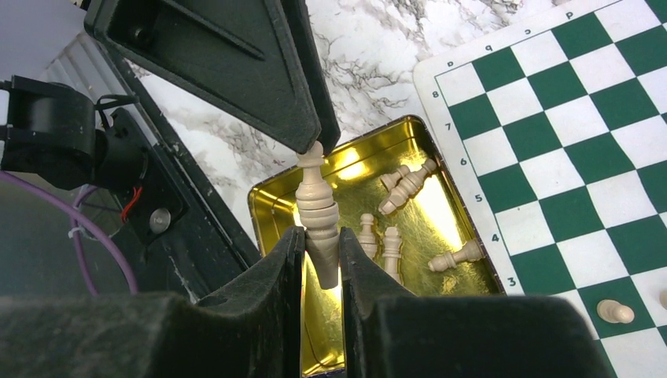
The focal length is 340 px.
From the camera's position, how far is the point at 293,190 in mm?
349

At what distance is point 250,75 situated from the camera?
12.4 centimetres

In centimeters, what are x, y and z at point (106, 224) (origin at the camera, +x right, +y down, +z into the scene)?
(-28.9, 4.3, 42.8)

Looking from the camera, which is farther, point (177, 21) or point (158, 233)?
point (158, 233)

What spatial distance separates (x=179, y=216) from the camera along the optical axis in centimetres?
39.5

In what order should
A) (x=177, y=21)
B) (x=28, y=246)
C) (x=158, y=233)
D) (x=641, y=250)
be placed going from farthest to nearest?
(x=28, y=246)
(x=158, y=233)
(x=641, y=250)
(x=177, y=21)

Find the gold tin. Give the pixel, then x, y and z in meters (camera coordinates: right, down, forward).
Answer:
(358, 157), at (0.022, -0.032, 0.329)

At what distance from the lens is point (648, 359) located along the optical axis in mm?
240

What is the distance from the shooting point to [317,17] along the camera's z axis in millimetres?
405

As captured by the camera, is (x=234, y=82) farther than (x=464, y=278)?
No

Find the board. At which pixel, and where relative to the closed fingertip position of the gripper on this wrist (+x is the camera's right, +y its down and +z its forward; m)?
(566, 126), offset (0.205, -0.075, 0.143)

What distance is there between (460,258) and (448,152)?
0.326ft

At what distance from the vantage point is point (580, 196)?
276 mm

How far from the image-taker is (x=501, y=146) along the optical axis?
305 mm

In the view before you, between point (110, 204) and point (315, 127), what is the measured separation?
0.42m

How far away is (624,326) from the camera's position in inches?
9.77

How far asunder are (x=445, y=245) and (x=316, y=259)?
186 mm

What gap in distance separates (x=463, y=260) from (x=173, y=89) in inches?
16.23

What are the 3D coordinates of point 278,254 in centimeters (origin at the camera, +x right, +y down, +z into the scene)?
(-1.8, 2.0, 10.7)
